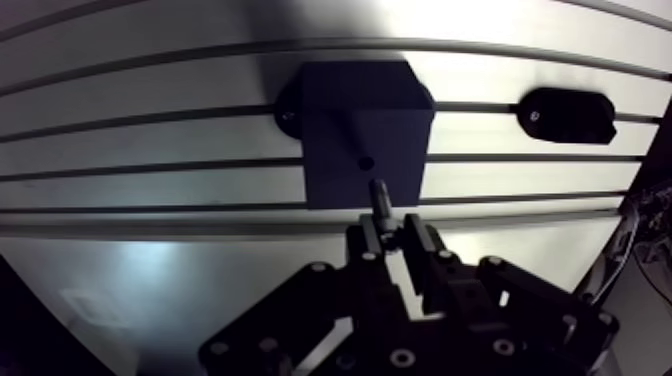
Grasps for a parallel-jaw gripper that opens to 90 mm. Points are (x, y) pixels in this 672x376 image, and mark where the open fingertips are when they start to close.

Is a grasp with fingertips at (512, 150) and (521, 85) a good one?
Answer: No

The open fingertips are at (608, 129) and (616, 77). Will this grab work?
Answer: No

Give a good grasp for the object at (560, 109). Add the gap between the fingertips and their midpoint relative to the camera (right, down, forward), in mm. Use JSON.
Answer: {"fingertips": [[555, 149], [562, 70]], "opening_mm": 78, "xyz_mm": [196, -66, 268]}

